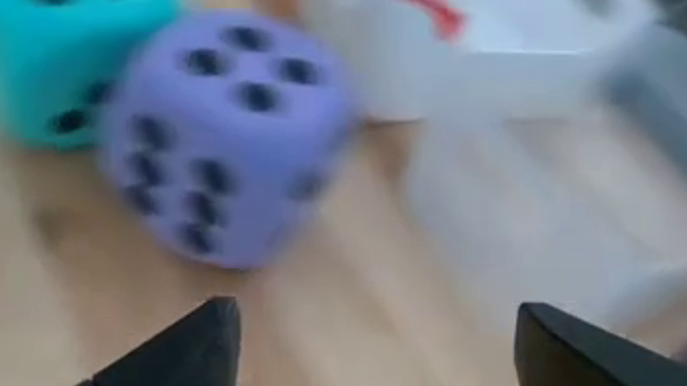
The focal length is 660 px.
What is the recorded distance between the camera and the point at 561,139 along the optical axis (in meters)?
0.436

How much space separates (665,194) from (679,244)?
0.044 meters

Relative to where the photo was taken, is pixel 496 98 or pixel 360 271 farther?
pixel 496 98

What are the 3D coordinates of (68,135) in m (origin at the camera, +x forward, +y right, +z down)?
(0.287, -0.121, -0.025)

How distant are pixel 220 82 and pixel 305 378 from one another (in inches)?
4.74

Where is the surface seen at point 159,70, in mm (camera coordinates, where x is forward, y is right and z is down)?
(234, -65, -44)

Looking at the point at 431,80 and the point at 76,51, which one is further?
the point at 431,80

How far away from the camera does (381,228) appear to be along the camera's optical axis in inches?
13.09

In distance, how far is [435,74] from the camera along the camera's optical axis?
0.361 m

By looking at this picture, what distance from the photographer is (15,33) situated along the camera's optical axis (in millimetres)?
248

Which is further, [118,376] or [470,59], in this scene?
[470,59]

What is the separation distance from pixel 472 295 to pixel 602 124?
205mm

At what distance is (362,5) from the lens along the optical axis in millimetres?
349

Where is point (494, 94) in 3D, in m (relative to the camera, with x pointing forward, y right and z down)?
(0.393, 0.088, -0.057)

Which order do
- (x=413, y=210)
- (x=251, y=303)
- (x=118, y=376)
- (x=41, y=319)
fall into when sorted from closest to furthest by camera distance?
1. (x=118, y=376)
2. (x=41, y=319)
3. (x=251, y=303)
4. (x=413, y=210)

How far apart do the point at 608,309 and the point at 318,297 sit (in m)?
0.120

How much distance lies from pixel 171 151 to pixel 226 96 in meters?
0.030

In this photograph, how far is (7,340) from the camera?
0.234 meters

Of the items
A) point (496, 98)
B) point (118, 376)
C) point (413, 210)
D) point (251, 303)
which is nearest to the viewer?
point (118, 376)

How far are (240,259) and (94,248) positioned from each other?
2.45 inches

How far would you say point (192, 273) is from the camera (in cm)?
27.9

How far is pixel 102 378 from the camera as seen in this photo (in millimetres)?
74

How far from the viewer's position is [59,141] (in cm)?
28.9
